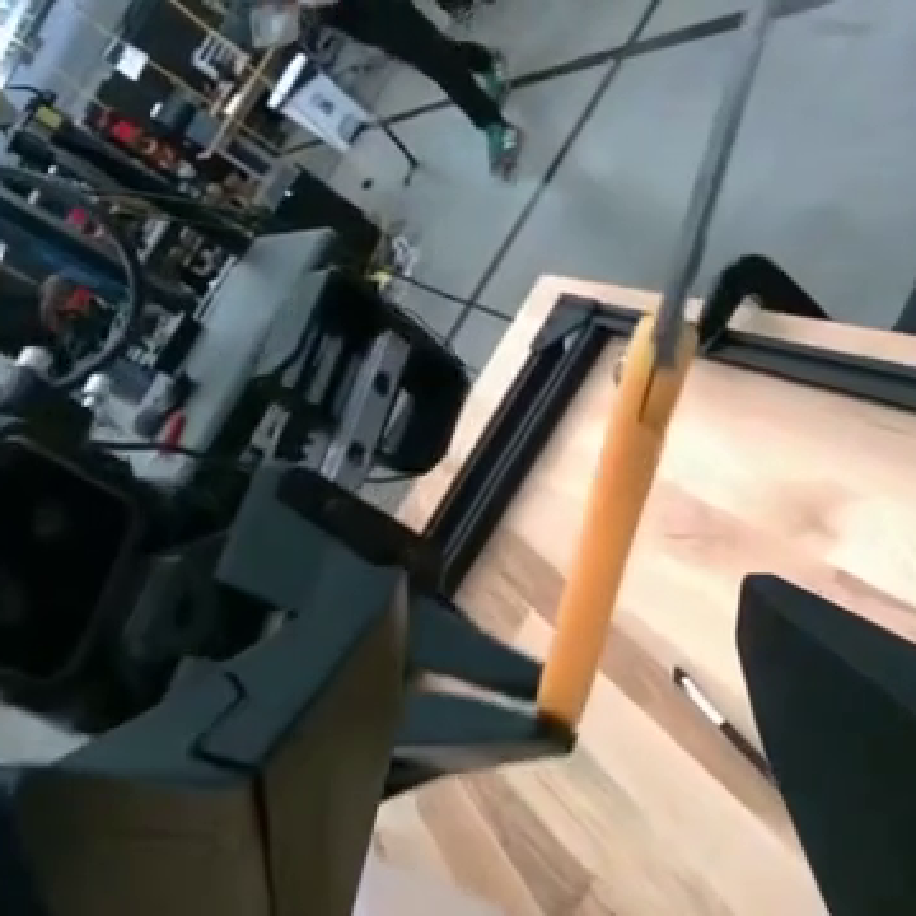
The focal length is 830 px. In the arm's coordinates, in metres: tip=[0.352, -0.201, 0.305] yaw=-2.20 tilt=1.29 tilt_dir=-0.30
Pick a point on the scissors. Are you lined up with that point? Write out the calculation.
Scissors: pixel (601, 520)
Going straight down, the gripper lands: right of the image
Offset right in the image ~ -0.001 m
Offset up in the image ~ 0.019 m
Image right, in the arm's axes = (cos(yaw), sin(yaw)) = (cos(-2.20), sin(-2.20)) = (-0.589, -0.808)
Image up, in the arm's axes = (-sin(yaw), cos(yaw)) = (0.808, -0.589)
Move = offset right * image right + offset up * image up = -0.001 * (-0.589, -0.808) + 0.019 * (0.808, -0.589) = (0.016, -0.010) m
Goal = tip + move = (0.352, -0.201) + (0.016, -0.010) = (0.368, -0.211) m
Distance to move = sqrt(0.016**2 + (-0.010)**2) = 0.019 m
Lined up (within 0.02 m)? 0.019 < 0.02, so yes
